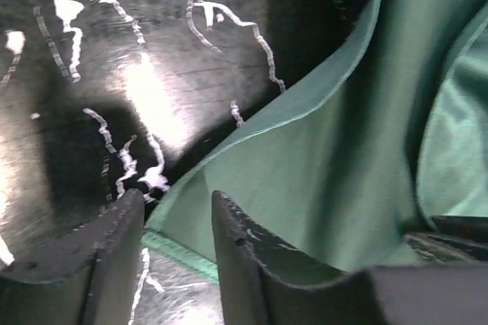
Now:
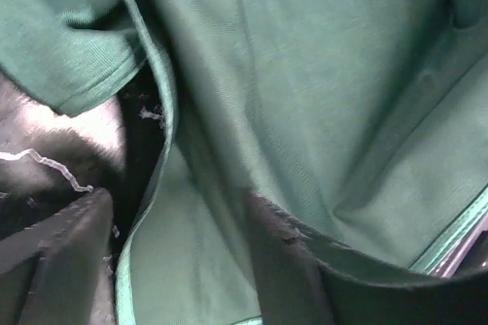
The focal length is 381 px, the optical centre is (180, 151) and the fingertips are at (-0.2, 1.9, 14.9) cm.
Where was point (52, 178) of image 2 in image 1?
[258, 57]
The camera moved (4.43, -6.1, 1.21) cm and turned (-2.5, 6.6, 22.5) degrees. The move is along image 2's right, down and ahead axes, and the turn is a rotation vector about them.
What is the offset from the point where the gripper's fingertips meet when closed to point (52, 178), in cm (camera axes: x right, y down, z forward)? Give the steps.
Match in image 1: (258, 57)
Lens distortion: small
Corrected for the turn = (258, 57) rotated by (2.5, -6.6, -22.5) degrees = (170, 26)
Parallax in y = 26 − 178 = -152 px
Pixels from centre = 26 − 151 = -125 px
Depth = (focal length × move down − pixels from centre × move ahead) / parallax = (381 × (-6.1) − (-125) × 1.21) / (-152) = (-2324.1 − (-151.25)) / (-152) = -2172.85 / (-152) = 14.3 cm
Right of the camera = (x − centre x) × depth / focal length = (52 − 180) × 14.3 / 381 = -4.8 cm
Down from the camera = (y − centre y) × depth / focal length = (178 − 151) × 14.3 / 381 = 1.0 cm
From the fingertips = (right, down, depth) − fingertips = (-4.8, 1.0, 14.3) − (-0.2, 1.9, 14.9) = (-4.6, -0.9, -0.6) cm
Would the fingertips close on that exact spot? maybe
